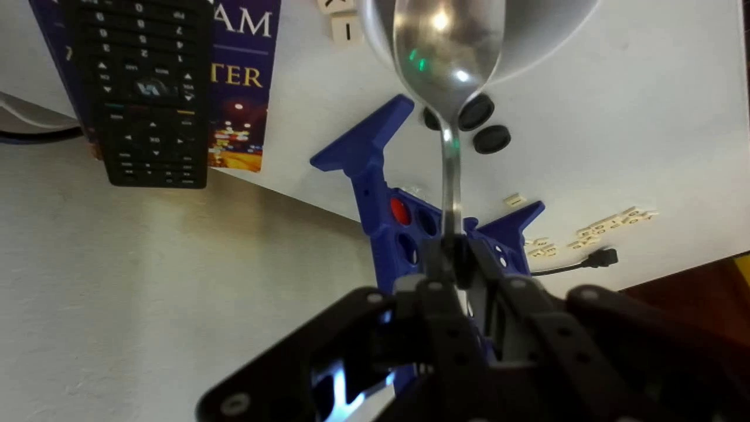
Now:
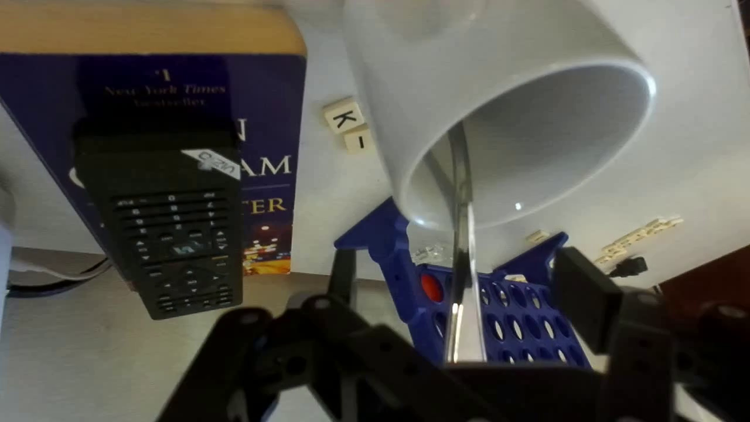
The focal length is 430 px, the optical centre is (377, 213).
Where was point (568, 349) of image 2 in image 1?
hidden
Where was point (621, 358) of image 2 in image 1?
on the gripper
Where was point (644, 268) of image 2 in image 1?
[615, 260]
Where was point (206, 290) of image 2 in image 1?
[169, 157]
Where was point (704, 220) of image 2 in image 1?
[679, 219]
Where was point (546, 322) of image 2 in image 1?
hidden
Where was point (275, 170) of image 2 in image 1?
[254, 29]
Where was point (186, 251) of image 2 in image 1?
[151, 92]
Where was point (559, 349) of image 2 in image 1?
hidden
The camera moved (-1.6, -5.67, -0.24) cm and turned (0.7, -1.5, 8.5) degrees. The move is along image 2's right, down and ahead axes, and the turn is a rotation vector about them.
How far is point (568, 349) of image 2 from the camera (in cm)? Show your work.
In image 1: hidden, so can't triangulate
Depth ≈ 40.8 cm
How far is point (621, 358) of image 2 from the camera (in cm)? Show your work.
In image 1: it moves with the camera, so can't triangulate
Depth ≈ 8.8 cm
